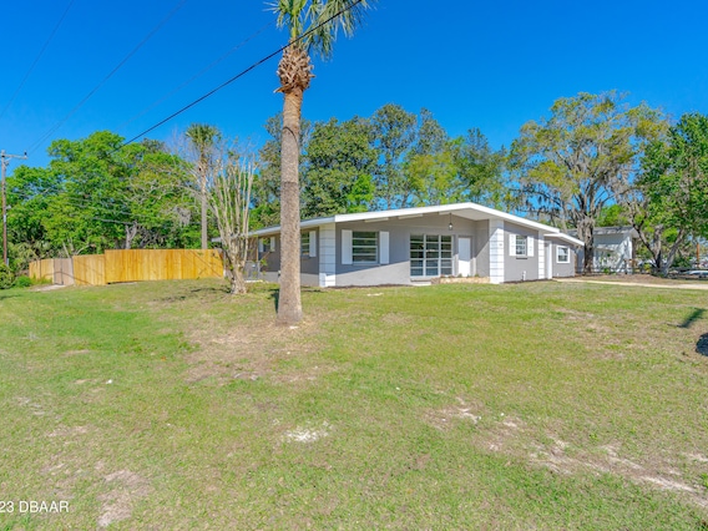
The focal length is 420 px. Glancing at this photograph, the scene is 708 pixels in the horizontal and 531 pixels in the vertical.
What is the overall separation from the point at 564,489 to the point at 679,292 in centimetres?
1277

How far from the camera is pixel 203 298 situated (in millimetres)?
12861

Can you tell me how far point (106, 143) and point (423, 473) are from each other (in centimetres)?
3129

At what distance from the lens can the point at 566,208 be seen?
91.3 ft

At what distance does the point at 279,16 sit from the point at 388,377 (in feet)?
25.4

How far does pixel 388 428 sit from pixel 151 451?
1949 mm

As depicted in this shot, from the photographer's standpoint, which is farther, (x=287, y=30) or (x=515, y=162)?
(x=515, y=162)

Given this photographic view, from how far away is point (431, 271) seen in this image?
1759 centimetres

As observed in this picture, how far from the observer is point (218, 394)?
4.69 m

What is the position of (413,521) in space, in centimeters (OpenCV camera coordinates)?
(35, 153, 250)

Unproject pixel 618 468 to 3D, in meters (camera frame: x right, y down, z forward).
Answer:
(2.02, 1.55, 3.14)

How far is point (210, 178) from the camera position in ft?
45.4

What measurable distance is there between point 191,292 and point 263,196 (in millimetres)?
20153

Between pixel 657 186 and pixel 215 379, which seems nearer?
pixel 215 379

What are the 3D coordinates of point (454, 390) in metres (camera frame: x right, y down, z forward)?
(1.15, 1.43, 4.77)

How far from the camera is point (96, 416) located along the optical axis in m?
4.04

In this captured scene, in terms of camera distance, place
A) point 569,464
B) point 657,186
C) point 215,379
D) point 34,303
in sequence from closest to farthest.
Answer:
1. point 569,464
2. point 215,379
3. point 34,303
4. point 657,186

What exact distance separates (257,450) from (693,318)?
8.72 m

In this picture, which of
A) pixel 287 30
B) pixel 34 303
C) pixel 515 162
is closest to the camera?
pixel 287 30

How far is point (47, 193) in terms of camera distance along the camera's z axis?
27.2 metres

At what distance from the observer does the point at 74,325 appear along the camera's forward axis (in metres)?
8.89

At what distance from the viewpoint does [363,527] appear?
2.45 meters

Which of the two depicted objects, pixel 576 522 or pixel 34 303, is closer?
pixel 576 522
